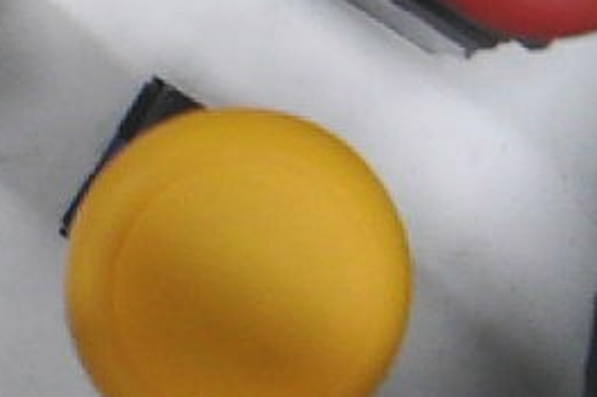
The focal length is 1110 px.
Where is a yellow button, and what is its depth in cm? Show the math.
Position in the image: (237, 248)
Edge pixels: (66, 283), (411, 283)
Apparent size = 411 - 66 = 345 px
Physical size ≈ 3.8 cm
Distance = focal length × physical size / apparent size = 1110 × 3.8 / 345 = 12.2 cm
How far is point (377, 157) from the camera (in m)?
0.20
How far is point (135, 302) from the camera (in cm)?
11.8
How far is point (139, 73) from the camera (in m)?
0.19
